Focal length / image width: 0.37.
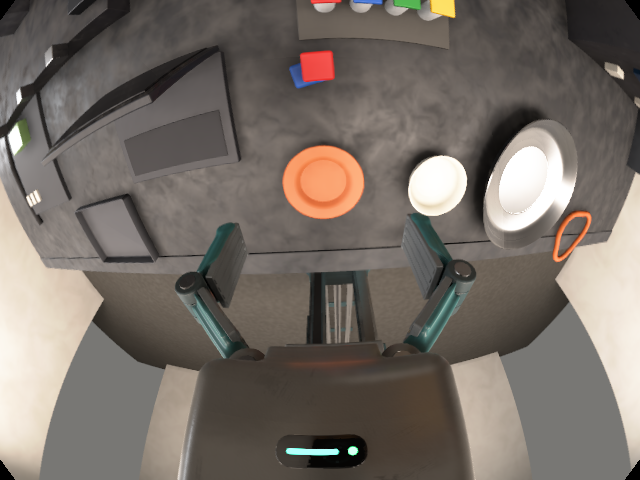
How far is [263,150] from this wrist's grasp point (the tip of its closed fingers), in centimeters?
26.5

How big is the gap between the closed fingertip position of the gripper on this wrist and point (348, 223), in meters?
0.300

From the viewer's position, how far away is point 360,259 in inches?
18.88

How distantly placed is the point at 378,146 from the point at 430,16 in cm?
22.4

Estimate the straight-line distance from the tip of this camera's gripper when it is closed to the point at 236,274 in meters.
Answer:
0.055

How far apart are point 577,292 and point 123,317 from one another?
19.814 ft

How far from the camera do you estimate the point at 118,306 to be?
224.2 cm

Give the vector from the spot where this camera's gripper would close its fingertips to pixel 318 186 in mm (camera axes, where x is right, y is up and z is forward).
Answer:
(-4, 84, 243)

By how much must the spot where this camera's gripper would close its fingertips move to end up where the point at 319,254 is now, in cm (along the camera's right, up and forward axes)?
(-0.3, -3.3, 33.5)

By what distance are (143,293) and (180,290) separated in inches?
107.02

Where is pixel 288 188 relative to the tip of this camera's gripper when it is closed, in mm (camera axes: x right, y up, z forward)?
(-53, 79, 232)

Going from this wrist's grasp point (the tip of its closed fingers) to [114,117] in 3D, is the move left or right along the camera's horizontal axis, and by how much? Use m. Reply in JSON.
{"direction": "left", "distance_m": 0.186}

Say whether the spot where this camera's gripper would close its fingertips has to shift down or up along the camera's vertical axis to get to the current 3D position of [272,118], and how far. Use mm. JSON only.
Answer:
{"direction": "up", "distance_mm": 178}

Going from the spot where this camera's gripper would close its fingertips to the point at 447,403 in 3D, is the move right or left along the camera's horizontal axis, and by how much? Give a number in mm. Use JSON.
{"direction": "right", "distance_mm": 28}

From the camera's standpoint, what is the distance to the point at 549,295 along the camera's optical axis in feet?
7.093

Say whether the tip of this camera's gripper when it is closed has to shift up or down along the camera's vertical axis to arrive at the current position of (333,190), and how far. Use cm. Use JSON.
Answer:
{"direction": "up", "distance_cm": 7.9}

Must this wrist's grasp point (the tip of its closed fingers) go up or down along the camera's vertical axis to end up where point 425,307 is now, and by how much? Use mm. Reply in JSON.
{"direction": "down", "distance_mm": 29}

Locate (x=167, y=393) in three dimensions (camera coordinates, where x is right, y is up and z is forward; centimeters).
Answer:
(-277.6, -279.4, 296.5)

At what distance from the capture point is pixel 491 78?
24.5cm

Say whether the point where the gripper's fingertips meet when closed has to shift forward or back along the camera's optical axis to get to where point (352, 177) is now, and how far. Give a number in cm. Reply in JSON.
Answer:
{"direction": "forward", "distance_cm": 22.1}
